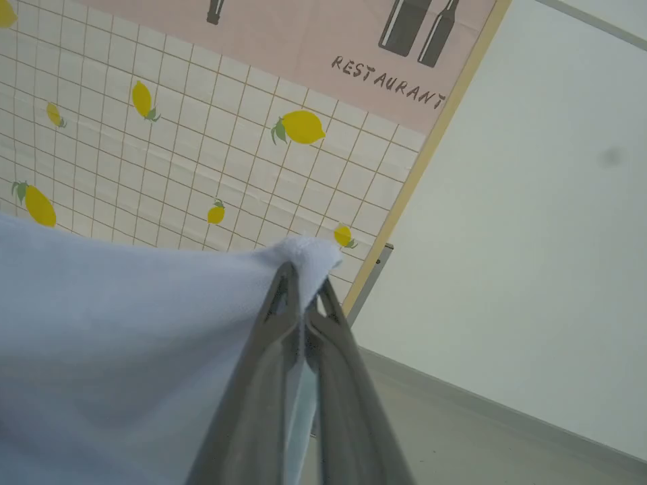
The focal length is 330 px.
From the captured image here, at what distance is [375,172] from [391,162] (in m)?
0.03

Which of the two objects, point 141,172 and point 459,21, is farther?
point 141,172

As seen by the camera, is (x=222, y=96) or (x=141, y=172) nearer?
(x=222, y=96)

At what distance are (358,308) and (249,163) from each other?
1.230ft

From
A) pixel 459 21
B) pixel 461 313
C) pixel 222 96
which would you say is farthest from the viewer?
pixel 461 313

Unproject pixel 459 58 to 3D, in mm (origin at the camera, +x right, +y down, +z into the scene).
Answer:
(189, -255, 481)

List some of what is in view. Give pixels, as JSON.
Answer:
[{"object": "garment", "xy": [59, 323]}]

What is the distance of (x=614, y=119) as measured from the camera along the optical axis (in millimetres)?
620

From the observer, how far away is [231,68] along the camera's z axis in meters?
0.51

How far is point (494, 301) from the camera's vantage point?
0.76 m

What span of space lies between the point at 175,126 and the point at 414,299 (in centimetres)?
61.2

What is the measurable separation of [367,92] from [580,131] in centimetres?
41.2

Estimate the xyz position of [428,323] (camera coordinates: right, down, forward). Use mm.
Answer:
(242, 188, 804)

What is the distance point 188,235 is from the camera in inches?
24.84

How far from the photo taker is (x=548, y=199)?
2.223 ft

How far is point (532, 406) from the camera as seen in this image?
0.85 meters

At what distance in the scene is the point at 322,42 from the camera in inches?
19.24

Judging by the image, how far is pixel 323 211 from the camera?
22.92 inches
